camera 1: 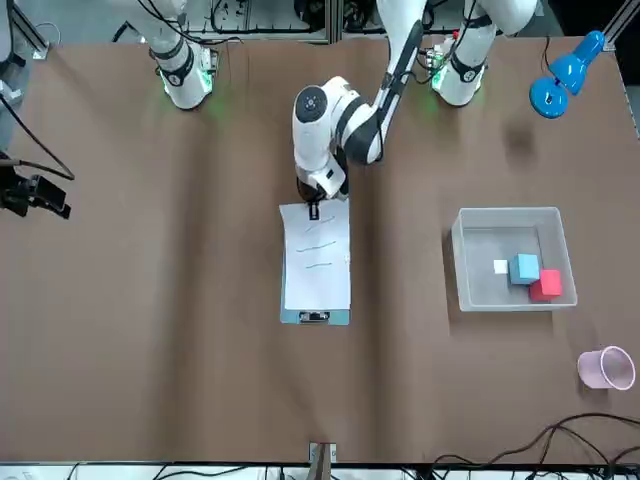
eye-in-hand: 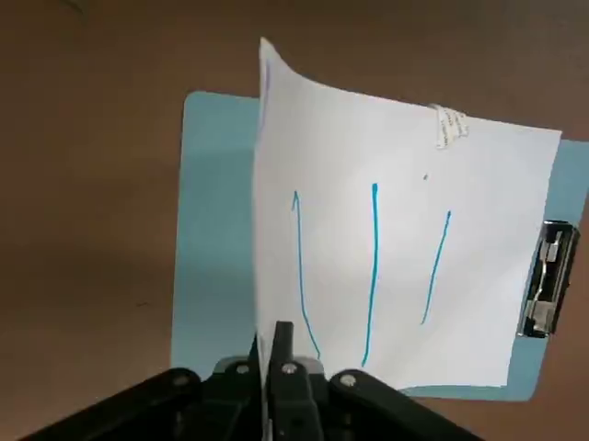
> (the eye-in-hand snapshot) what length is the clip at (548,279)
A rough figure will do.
4in.
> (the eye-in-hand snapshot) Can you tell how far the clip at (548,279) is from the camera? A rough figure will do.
11in.
